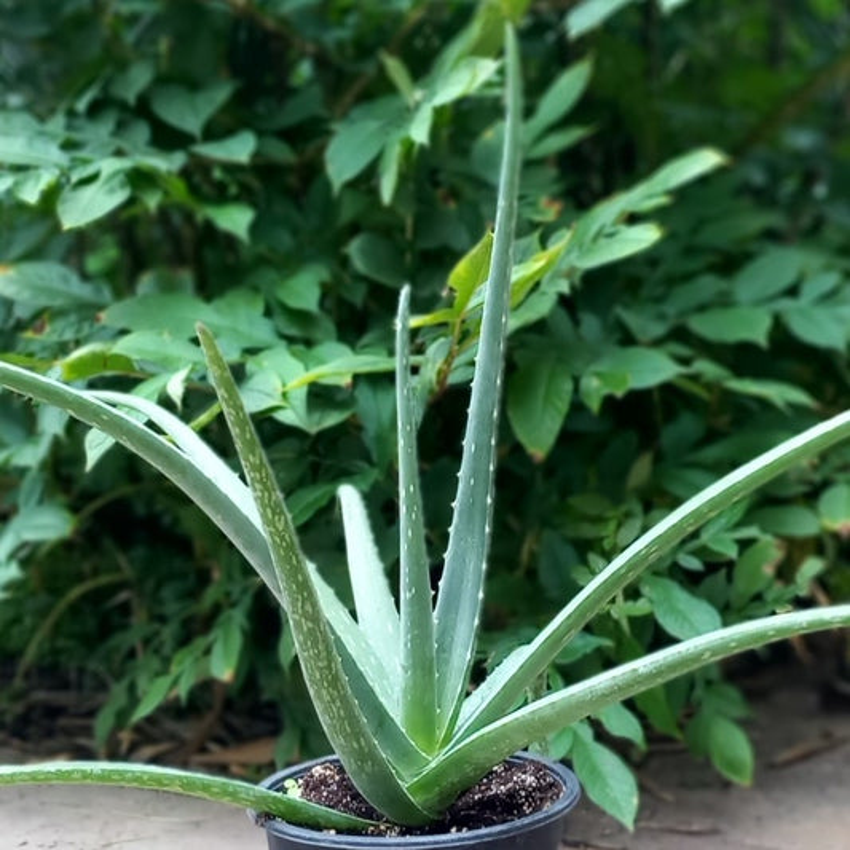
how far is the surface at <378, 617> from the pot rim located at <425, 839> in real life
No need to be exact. 0.18 m.
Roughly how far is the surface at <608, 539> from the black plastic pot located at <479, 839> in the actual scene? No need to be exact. 0.43 m.
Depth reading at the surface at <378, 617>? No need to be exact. 1.04 m.
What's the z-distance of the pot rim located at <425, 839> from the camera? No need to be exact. 0.90 m.
